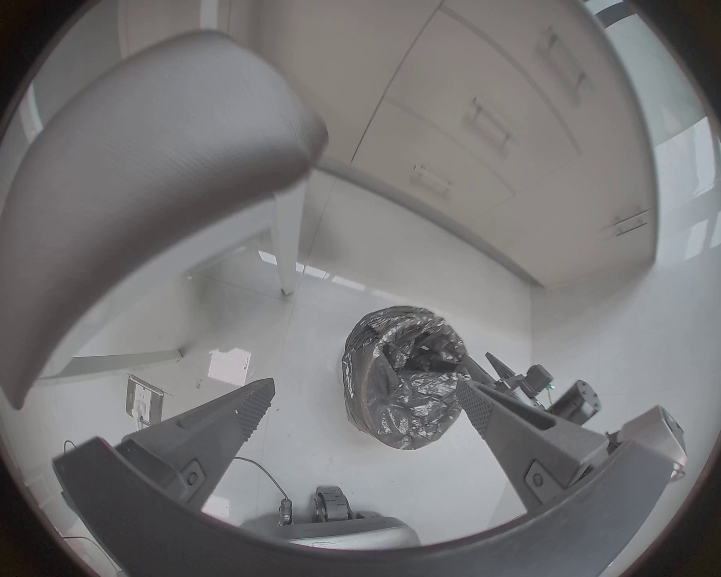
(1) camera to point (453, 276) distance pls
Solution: 72.7 cm
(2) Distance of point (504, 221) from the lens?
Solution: 56.7 cm
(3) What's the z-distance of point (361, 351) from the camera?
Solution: 28.6 cm
